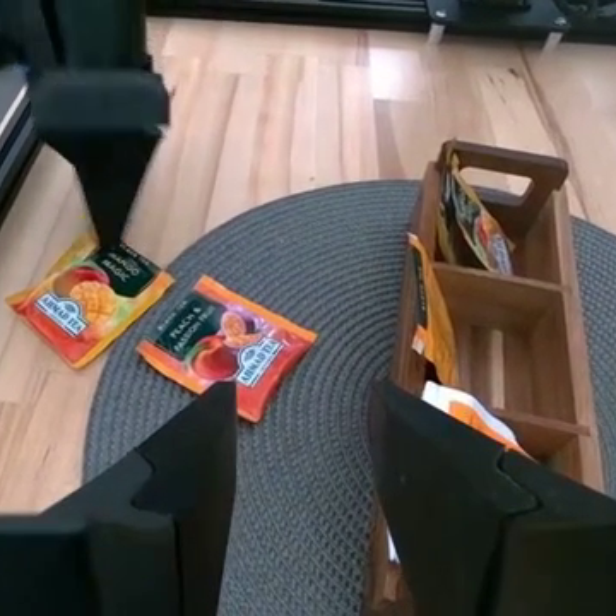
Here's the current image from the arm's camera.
Would turning the camera right reduce the error in centring the orange-and-yellow tea sachet seen at (103,284)?
no
If every pixel's x were replaced by width minus x, which side would the wooden tray seen at (521,351) land on, right or left?
left
